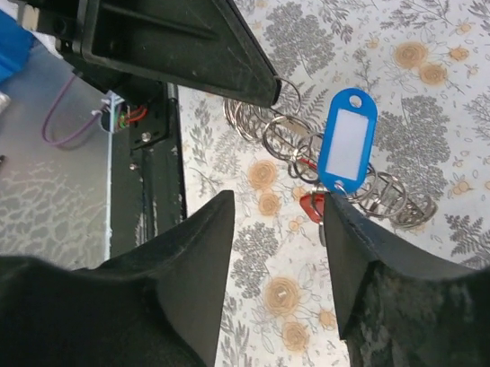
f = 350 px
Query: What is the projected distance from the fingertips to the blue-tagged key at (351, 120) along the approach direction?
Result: 23 millimeters forward.
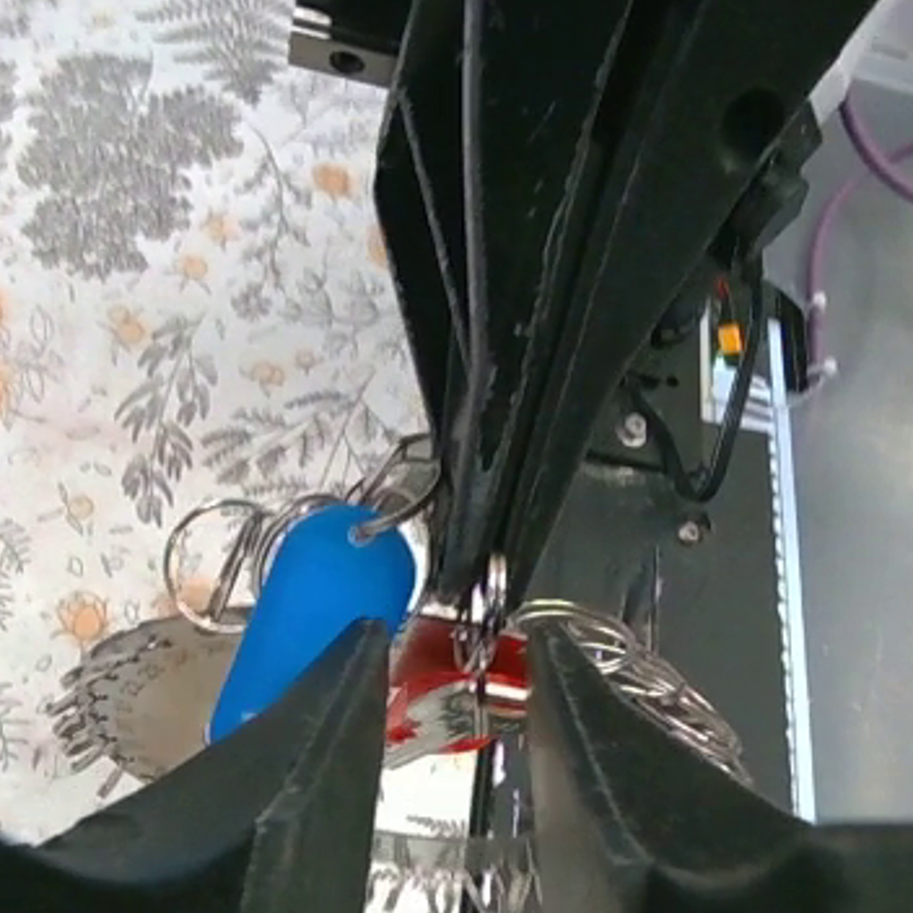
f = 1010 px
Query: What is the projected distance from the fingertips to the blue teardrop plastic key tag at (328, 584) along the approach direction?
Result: 7 millimeters forward.
